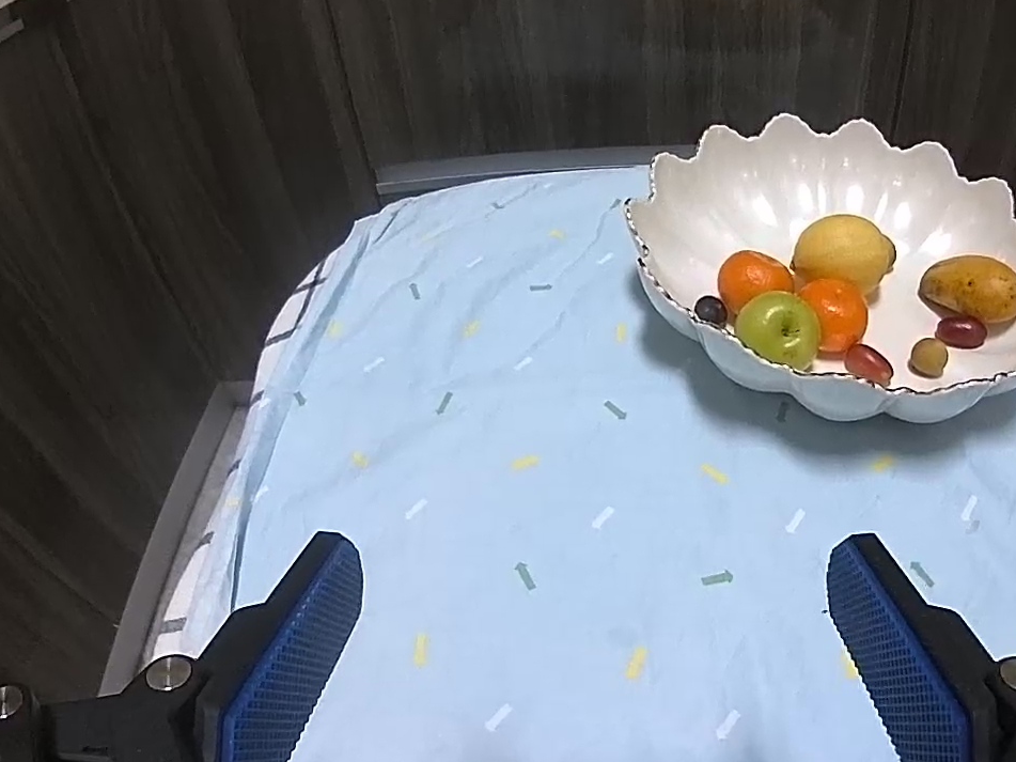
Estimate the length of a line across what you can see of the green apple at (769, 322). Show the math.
Actual size ≈ 4.6 cm
Endpoints: (741, 309), (817, 345)
Size in the image = √((817 - 741)² + (345 - 309)²) = 84 px
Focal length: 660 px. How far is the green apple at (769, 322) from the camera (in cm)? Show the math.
Distance from the camera = focal length × actual size / size in the image = 660 × 4.6 / 84 = 36.1 cm
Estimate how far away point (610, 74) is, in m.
0.618
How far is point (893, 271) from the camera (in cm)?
43.0
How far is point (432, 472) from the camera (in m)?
0.342
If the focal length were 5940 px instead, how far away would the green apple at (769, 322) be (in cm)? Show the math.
Distance from the camera = focal length × actual size / size in the image = 5940 × 4.6 / 84 = 325.3 cm
